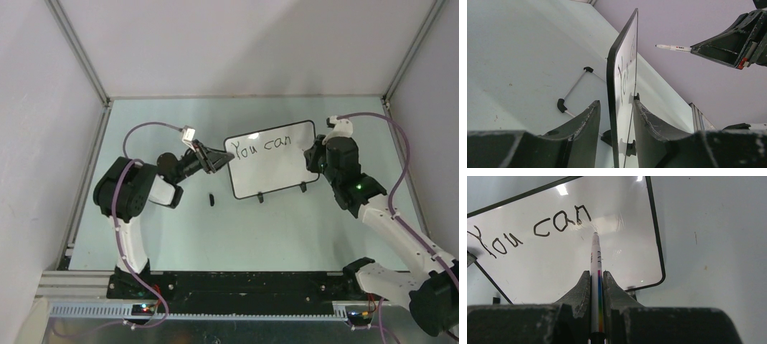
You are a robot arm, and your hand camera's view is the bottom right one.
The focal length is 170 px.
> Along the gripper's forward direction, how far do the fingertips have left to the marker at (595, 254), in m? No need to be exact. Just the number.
0.02
